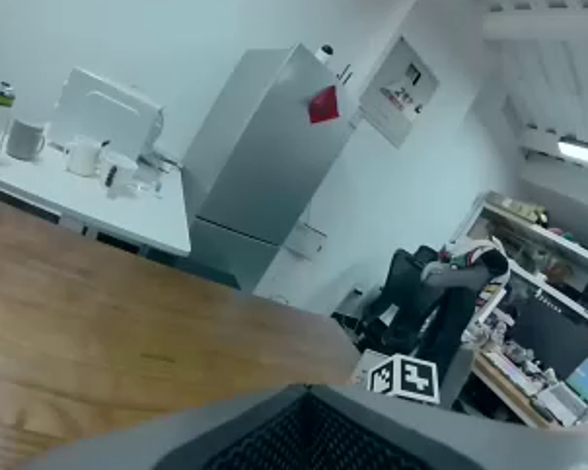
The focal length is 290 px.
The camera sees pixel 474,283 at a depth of 1158 mm.
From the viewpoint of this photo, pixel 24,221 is 466 mm away.
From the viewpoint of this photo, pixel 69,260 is 465 mm away.
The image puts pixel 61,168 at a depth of 689 mm.
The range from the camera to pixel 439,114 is 2024 mm.
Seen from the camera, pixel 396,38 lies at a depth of 1652 mm.
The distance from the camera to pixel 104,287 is 467 mm.
